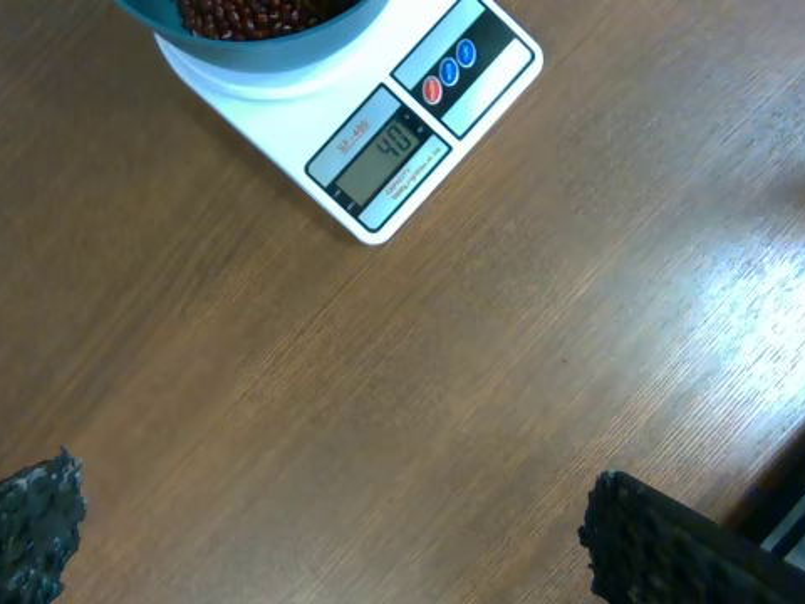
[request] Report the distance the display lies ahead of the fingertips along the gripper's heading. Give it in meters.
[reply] 0.247
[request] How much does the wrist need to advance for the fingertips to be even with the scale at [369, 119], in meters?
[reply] 0.253
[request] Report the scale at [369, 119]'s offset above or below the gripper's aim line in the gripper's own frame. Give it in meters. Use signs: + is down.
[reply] -0.030
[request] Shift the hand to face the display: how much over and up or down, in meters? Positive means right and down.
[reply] [0.028, -0.015]
